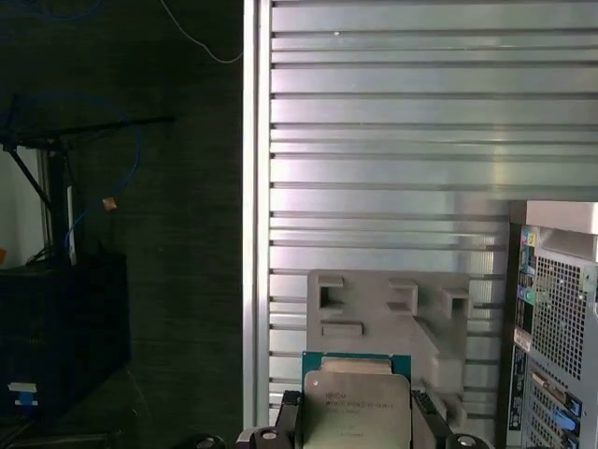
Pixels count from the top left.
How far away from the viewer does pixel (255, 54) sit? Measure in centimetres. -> 49.4 cm
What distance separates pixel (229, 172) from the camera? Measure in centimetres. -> 134.2 cm
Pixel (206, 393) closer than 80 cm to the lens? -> No
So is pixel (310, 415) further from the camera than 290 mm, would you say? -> No
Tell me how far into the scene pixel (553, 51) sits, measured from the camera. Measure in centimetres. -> 46.5 cm
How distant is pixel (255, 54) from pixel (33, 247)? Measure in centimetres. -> 122.7 cm
